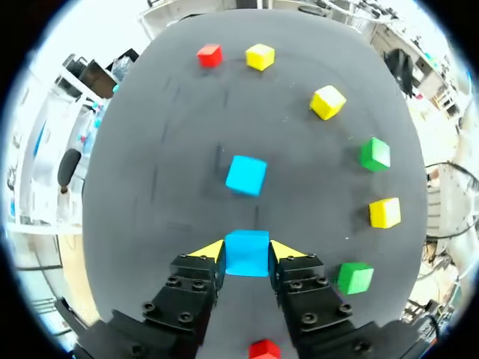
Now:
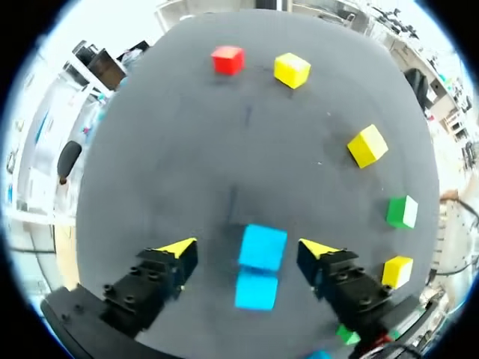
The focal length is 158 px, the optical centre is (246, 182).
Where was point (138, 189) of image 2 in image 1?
[144, 162]
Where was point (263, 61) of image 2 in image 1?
[238, 54]
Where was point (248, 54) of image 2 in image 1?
[226, 50]
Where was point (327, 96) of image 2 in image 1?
[291, 72]
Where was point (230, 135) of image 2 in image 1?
[215, 110]
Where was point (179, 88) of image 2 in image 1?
[173, 83]
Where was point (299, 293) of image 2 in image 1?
[287, 232]
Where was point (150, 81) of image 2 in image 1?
[147, 81]
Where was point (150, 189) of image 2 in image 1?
[154, 160]
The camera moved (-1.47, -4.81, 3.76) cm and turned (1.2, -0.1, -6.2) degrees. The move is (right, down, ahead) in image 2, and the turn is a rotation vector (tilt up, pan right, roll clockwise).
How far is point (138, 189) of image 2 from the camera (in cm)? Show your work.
Match in image 1: (144, 162)
Lens distortion: too large to triangulate
Depth by eye ≈ 15.2 cm
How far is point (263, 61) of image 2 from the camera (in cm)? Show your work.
Match in image 1: (238, 54)
Lens distortion: too large to triangulate
Depth by eye ≈ 17.9 cm
